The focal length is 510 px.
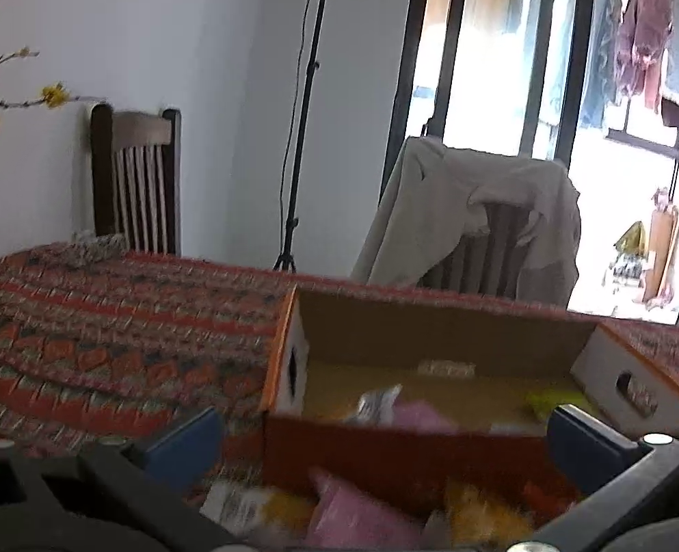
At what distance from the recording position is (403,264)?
51.00 inches

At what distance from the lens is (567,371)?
51.0cm

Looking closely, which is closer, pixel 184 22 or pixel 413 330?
pixel 413 330

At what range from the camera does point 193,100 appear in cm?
134.9

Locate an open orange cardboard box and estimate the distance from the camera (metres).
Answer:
(391, 455), 0.271 metres

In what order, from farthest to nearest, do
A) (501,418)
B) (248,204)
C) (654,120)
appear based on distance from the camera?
(654,120) → (248,204) → (501,418)

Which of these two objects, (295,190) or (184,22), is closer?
(184,22)

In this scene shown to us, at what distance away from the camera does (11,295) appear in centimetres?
51.8

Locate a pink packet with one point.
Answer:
[422, 415]

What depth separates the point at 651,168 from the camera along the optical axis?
3.486 m

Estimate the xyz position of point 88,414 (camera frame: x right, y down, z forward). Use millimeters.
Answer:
(-192, 103, 345)

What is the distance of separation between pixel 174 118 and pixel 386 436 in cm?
109.6

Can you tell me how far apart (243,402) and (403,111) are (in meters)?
1.801

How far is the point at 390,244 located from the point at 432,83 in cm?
105.1

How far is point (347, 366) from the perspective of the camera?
0.493 m

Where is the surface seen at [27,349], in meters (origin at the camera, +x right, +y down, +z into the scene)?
(-0.295, 0.066, 0.412)

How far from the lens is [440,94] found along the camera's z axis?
1.986 meters

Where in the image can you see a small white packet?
[374, 401]

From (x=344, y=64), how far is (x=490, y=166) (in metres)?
0.913

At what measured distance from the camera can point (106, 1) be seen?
757mm
